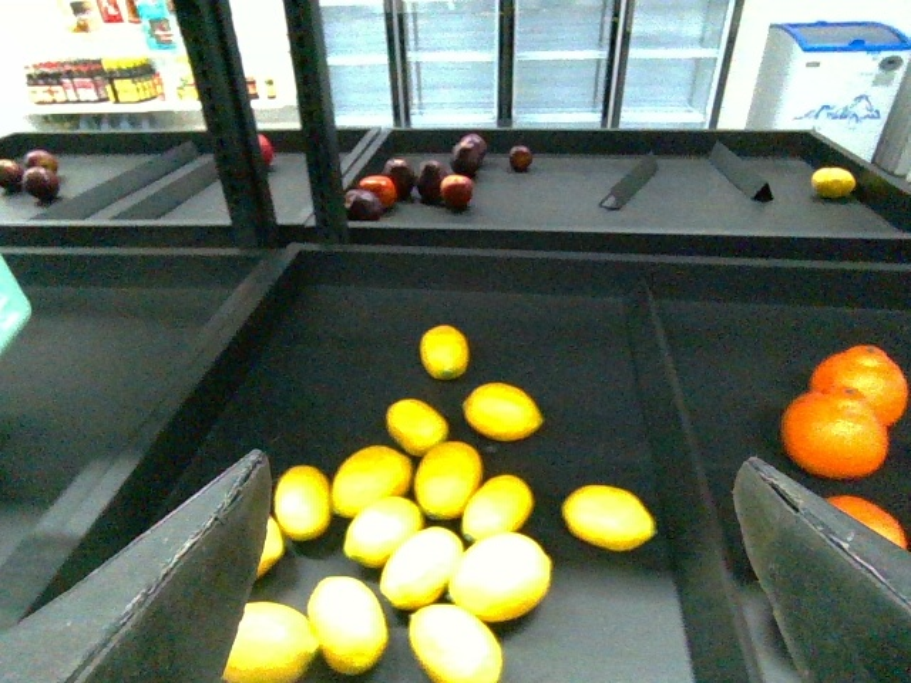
For the TCP to aim directly at the paler yellow fruit seen at [365, 632], the required in-plane correction is 76 mm left and 325 mm down.
The fingertips would draw even with the paler yellow fruit seen at [365, 632] after a forward move of 182 mm.
